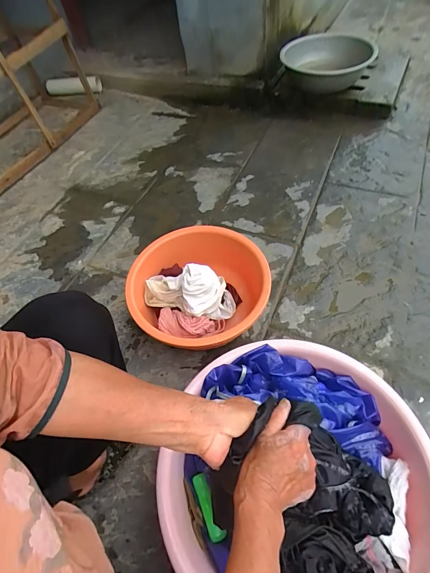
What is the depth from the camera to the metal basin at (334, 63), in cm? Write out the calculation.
Edge pixels: (279, 55), (377, 55)
True size across the line of sight ~ 43.0 cm
Size in pixels = 377 - 279 = 98 px
Focal length ~ 310 px
Distance = focal length * true size / size in pixels = 310 * 43.0 / 98 = 136.0 cm
